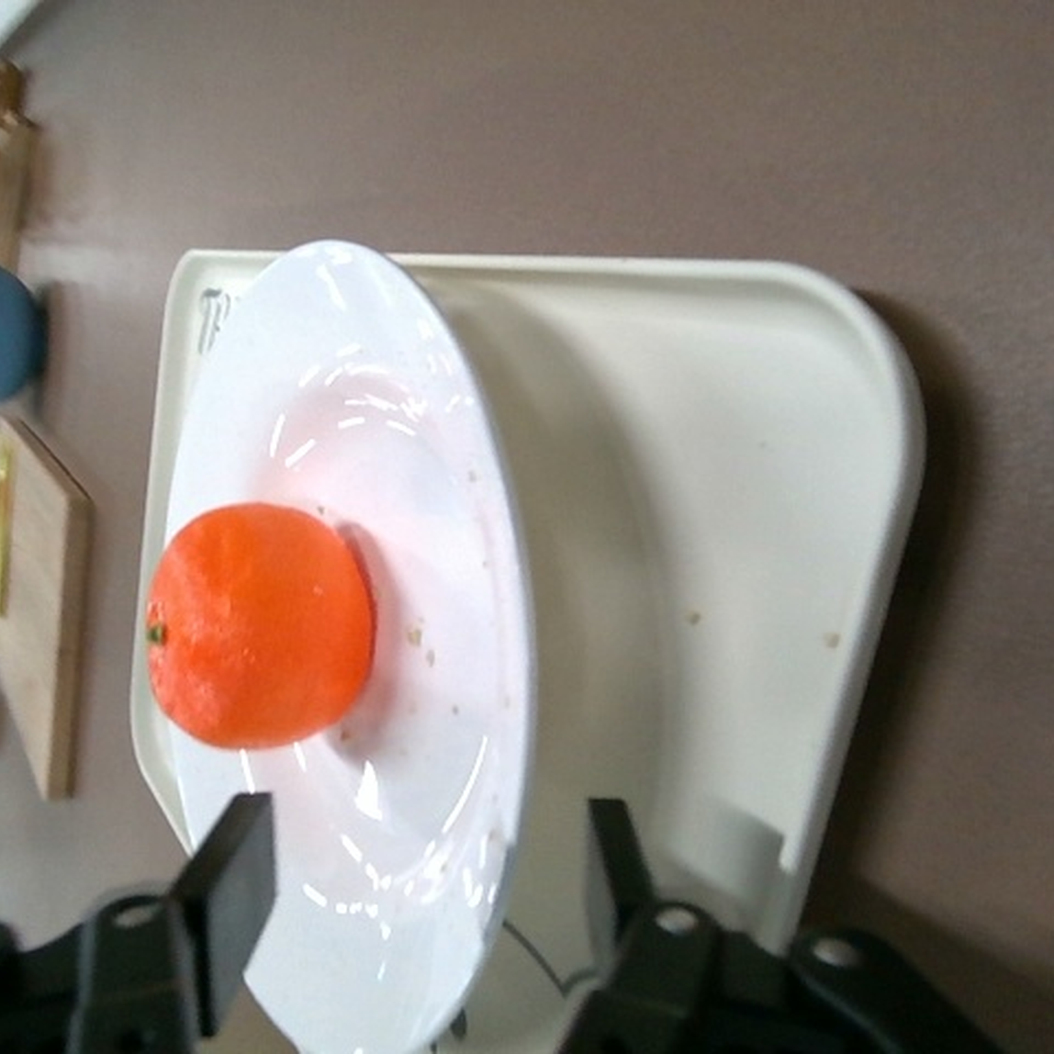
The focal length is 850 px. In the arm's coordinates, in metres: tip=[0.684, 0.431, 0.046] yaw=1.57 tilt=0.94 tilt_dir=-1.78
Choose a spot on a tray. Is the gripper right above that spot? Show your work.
Tray: pixel (725, 486)
Going straight down, the gripper lands at: (479, 828)
Offset right in the picture: about 0.036 m
Offset up in the picture: about 0.068 m
Picture right, in the arm's axes = (cos(yaw), sin(yaw)) = (cos(1.57), sin(1.57)) = (0.001, 1.000)
Picture up, in the arm's axes = (-sin(yaw), cos(yaw)) = (-1.000, 0.001)
Move = offset right * picture right + offset up * picture up = 0.036 * (0.001, 1.000) + 0.068 * (-1.000, 0.001) = (-0.068, 0.036) m
Goal = tip + move = (0.684, 0.431) + (-0.068, 0.036) = (0.616, 0.467) m
Length of the move = sqrt((-0.068)^2 + 0.036^2) = 0.077 m
Lined up (within 0.02 m)? 0.077 >= 0.02, so no
